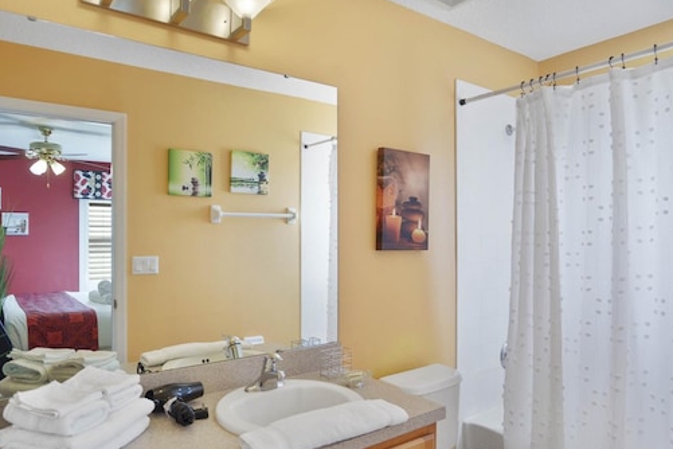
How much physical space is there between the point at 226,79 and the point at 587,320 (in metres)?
1.77

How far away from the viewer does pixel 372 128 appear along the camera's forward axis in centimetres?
217

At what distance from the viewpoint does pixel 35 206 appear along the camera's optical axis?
4.27ft

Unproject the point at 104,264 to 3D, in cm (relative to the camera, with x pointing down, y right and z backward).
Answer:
(13, -74, -147)

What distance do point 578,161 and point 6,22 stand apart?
2154 mm

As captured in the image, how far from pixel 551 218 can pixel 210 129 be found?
58.7 inches

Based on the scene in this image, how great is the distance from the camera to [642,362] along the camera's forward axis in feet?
6.20

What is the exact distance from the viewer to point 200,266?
5.50 ft

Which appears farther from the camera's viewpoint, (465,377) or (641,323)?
(465,377)

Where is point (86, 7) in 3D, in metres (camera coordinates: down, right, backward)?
(-0.68, -0.78, -1.43)

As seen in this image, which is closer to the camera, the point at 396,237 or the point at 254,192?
the point at 254,192

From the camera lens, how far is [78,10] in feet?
4.66

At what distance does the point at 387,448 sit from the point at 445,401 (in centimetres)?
90

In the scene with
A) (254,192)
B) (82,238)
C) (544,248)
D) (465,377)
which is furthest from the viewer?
(465,377)

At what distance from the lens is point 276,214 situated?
186 cm

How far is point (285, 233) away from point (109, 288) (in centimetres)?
68

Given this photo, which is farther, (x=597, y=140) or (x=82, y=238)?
(x=597, y=140)

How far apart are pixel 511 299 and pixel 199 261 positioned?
1469mm

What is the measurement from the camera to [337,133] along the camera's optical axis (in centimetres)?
203

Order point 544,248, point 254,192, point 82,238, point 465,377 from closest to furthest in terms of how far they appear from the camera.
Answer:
point 82,238 < point 254,192 < point 544,248 < point 465,377

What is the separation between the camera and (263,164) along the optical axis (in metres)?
1.81

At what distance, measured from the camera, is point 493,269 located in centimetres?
275

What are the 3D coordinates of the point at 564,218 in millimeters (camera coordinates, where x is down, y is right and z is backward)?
(-27, 1000, -2114)
